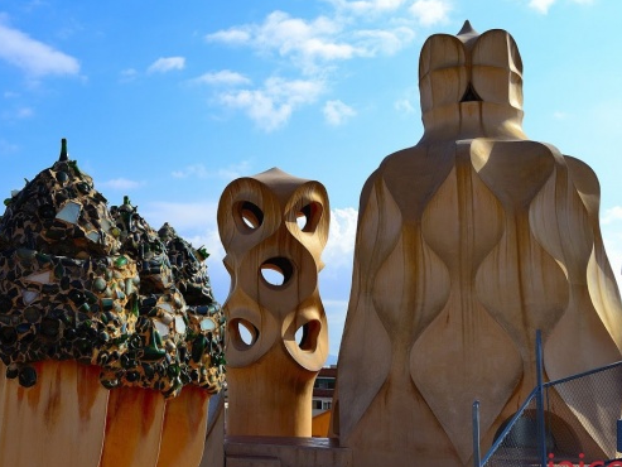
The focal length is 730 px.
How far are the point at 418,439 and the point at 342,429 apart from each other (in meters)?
1.56

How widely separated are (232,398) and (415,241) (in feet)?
21.2

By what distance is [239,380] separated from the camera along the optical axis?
17642 millimetres

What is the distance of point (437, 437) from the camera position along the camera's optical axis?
1310cm

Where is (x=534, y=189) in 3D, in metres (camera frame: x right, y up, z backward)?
(4.21, 0.82, -14.00)

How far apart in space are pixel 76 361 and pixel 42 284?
1.87ft

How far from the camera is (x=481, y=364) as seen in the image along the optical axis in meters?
13.2

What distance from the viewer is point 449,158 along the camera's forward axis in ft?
47.3

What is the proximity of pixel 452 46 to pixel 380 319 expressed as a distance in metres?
6.23

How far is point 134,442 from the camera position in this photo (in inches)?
217

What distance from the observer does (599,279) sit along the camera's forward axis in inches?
564

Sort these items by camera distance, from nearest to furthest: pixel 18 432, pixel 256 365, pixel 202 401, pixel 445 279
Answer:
pixel 18 432, pixel 202 401, pixel 445 279, pixel 256 365

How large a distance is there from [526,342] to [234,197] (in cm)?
847

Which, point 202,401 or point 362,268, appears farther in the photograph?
point 362,268

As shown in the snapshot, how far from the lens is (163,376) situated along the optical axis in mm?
5419

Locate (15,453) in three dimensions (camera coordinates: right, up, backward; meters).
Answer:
(-1.98, -1.48, -4.84)

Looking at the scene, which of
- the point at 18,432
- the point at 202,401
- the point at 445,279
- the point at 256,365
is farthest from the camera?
the point at 256,365

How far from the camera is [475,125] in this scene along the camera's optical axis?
15.5 m

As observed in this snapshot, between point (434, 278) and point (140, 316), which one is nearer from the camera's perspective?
point (140, 316)

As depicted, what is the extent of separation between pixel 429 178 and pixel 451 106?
7.23 ft

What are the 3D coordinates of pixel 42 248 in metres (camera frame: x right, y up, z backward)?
(-1.88, -0.10, -5.06)

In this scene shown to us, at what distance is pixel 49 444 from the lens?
192 inches

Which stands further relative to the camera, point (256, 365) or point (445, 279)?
point (256, 365)
